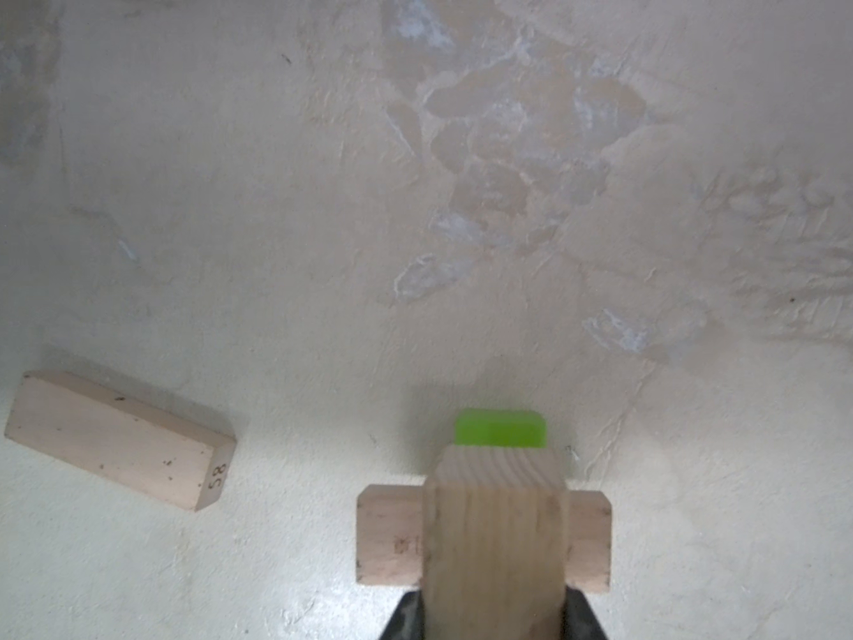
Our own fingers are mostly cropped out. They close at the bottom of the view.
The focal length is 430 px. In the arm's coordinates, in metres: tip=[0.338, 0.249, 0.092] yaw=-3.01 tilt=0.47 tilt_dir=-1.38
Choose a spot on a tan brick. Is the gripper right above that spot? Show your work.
Tan brick: pixel (492, 524)
Where the gripper would land: (487, 623)
Gap right in the picture ~ 0.001 m
Gap up in the picture ~ 0.023 m
Picture right, in the arm's axes = (cos(yaw), sin(yaw)) = (cos(-3.01), sin(-3.01)) = (-0.991, -0.131)
Picture up, in the arm's axes = (-sin(yaw), cos(yaw)) = (0.131, -0.991)
Move = gap right * picture right + gap up * picture up = 0.001 * (-0.991, -0.131) + 0.023 * (0.131, -0.991) = (0.002, -0.023) m
New position = tip + move = (0.338, 0.249) + (0.002, -0.023) = (0.340, 0.226) m
Length of the move = sqrt(0.002**2 + (-0.023)**2) = 0.023 m
Lined up (within 0.02 m)? 0.023 >= 0.02, so no
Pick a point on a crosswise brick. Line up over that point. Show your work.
Crosswise brick: pixel (390, 536)
Where the gripper would land: (487, 623)
Gap right in the picture ~ -0.029 m
Gap up in the picture ~ 0.006 m
Picture right, in the arm's axes = (cos(yaw), sin(yaw)) = (cos(-3.01), sin(-3.01)) = (-0.991, -0.131)
Picture up, in the arm's axes = (-sin(yaw), cos(yaw)) = (0.131, -0.991)
Move = gap right * picture right + gap up * picture up = -0.029 * (-0.991, -0.131) + 0.006 * (0.131, -0.991) = (0.030, -0.002) m
New position = tip + move = (0.338, 0.249) + (0.030, -0.002) = (0.368, 0.247) m
Length of the move = sqrt(0.030**2 + (-0.002)**2) = 0.030 m
Lined up before the move (within 0.02 m)? 0.030 >= 0.02, so no
